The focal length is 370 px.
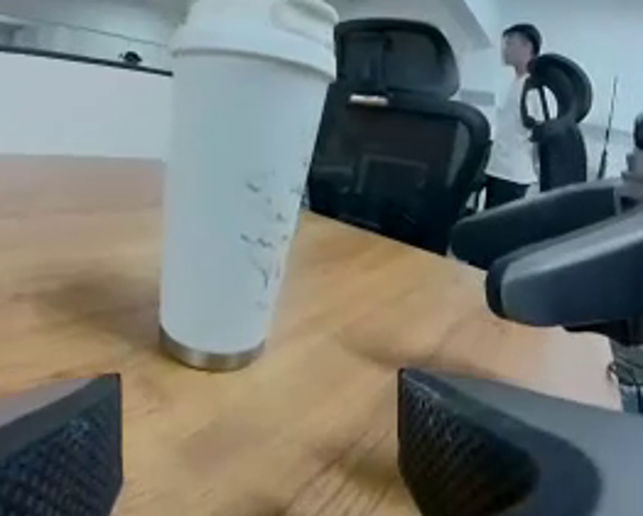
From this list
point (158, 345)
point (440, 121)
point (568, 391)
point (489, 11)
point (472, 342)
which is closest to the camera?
point (158, 345)

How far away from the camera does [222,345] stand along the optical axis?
0.688 feet

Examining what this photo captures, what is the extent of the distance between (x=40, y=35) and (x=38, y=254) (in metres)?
6.13

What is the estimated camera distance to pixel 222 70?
0.498ft

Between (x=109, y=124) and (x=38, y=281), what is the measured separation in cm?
73.7

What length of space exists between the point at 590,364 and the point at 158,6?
6.79 m

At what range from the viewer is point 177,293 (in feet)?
0.66

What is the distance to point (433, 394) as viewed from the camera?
0.260 ft

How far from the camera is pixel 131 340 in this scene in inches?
8.44

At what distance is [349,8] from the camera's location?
4.35 m

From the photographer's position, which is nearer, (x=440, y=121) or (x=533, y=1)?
(x=440, y=121)

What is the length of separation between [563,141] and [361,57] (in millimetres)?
494

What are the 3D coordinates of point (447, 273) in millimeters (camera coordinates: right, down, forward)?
(162, 22, 479)

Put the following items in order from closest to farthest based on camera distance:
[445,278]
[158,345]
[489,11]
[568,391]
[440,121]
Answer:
1. [158,345]
2. [568,391]
3. [445,278]
4. [440,121]
5. [489,11]

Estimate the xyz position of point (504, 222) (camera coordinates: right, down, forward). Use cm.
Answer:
(11.6, -2.0, 22.7)

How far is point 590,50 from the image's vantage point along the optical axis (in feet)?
10.88

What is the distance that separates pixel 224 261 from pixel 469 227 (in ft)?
0.49

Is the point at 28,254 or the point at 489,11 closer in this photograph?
the point at 28,254

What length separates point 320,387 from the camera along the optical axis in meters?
0.22

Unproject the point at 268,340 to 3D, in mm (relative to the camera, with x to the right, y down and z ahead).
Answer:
(-36, 58, 258)

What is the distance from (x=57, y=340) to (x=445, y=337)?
28.9cm

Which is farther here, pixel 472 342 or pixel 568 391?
pixel 472 342

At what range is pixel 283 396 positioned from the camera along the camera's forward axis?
208 millimetres
